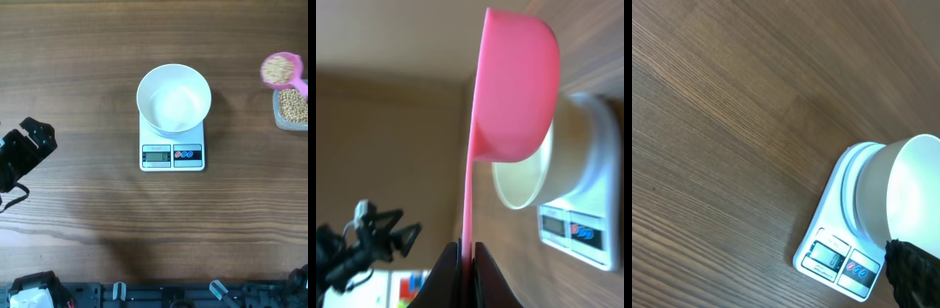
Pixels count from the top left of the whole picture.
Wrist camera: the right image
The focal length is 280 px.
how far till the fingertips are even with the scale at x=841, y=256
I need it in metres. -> Roughly 0.207 metres
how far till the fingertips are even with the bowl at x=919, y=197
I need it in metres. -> Roughly 0.276 metres
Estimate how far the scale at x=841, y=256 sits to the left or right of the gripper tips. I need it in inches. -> Right 4.1 inches
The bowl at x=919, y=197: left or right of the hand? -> Right
